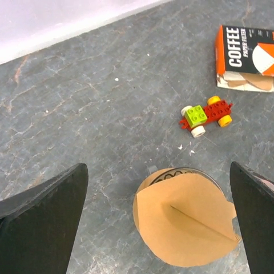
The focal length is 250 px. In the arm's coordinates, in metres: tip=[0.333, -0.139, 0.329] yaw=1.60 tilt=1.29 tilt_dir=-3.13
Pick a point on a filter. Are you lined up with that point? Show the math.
Filter: at (186, 219)
Going straight down, the gripper lands at: (149, 203)
Offset right in the image ~ 0.052 m
Offset up in the image ~ -0.012 m
Image right, in the arm's axes = (cos(yaw), sin(yaw)) = (cos(1.60), sin(1.60)) = (-0.029, 1.000)
Image up, in the arm's axes = (-sin(yaw), cos(yaw)) = (-1.000, -0.029)
Move = offset right * image right + offset up * image up = 0.052 * (-0.029, 1.000) + (-0.012) * (-1.000, -0.029) = (0.010, 0.052) m
Goal = tip + move = (0.333, -0.139) + (0.010, 0.052) = (0.343, -0.087) m
Length of the move = sqrt(0.010**2 + 0.052**2) = 0.053 m
Lined up (within 0.02 m)? 0.053 >= 0.02, so no
